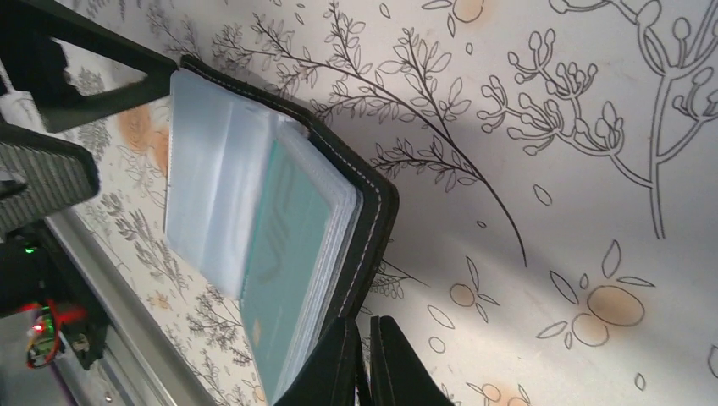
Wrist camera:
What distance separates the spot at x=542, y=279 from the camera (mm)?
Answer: It's 107 mm away.
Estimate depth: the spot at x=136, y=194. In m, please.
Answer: Its depth is about 0.232 m.
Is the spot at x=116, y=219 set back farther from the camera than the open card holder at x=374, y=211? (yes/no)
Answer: yes
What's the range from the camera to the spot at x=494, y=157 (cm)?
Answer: Around 10.8 cm.
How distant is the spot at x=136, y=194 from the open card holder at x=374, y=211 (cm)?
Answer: I get 20.4 cm.
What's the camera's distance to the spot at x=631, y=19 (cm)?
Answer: Somewhere near 8.5 cm.
